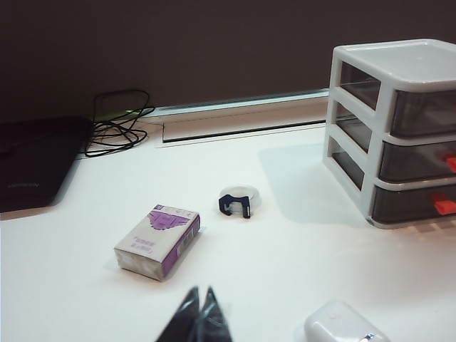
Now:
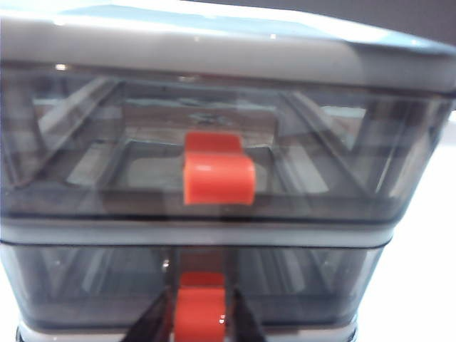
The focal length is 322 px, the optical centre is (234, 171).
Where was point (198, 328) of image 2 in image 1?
out of view
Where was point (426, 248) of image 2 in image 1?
out of view
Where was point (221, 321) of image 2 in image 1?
out of view
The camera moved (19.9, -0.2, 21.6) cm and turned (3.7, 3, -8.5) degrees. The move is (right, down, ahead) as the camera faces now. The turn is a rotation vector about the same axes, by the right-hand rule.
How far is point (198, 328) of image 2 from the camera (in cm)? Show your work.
Match in image 1: out of view, so can't triangulate
Estimated depth ≈ 8.5 cm
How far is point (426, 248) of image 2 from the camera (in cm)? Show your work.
Match in image 1: out of view, so can't triangulate
Estimated depth ≈ 25.9 cm
